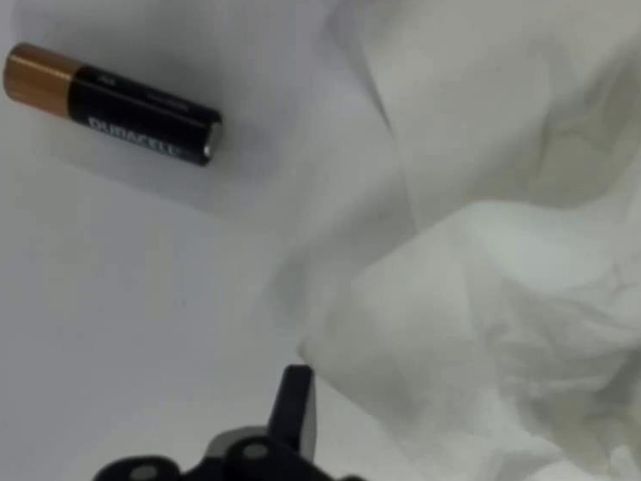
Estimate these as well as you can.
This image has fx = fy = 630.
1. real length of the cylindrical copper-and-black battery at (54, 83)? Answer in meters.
roughly 0.048 m
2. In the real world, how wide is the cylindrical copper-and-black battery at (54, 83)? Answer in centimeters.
roughly 1.3 cm
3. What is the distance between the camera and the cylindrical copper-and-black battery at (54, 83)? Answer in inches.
roughly 5.4 in
